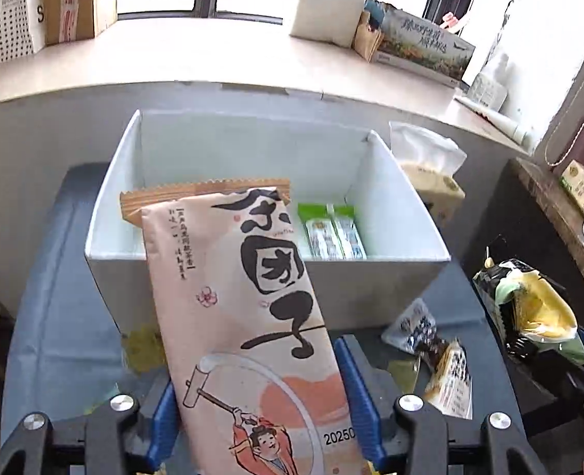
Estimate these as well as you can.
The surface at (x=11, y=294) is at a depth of 571mm.
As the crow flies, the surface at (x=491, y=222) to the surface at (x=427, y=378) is 624mm.
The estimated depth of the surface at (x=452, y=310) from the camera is 371mm.
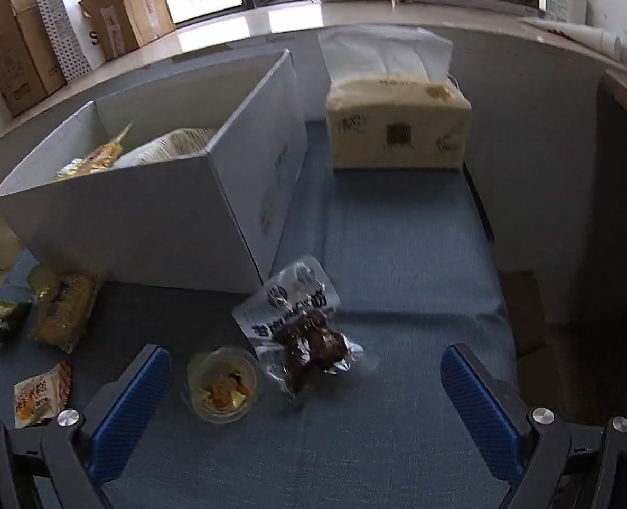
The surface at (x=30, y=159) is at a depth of 251mm.
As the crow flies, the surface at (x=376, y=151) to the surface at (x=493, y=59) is 221mm.
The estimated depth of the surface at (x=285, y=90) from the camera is 263mm.
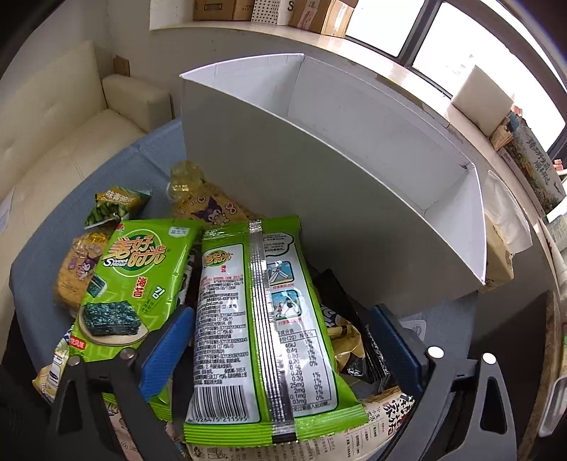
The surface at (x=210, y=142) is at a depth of 173mm.
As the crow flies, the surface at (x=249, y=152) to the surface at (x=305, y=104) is 214mm.
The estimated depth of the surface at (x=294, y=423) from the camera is 68mm.
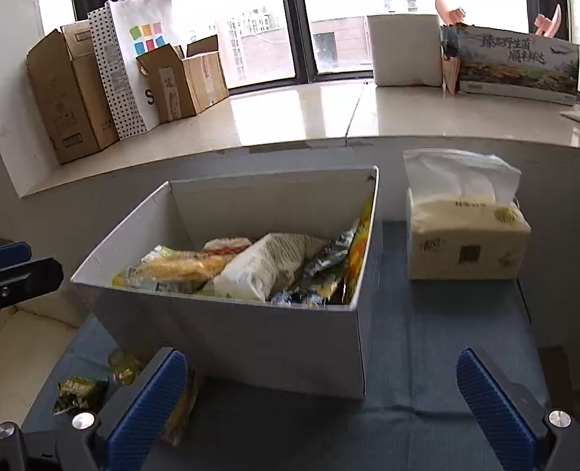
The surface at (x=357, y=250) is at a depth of 321mm.
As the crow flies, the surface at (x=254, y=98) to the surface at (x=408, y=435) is 817mm.
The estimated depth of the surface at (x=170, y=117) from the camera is 812mm.
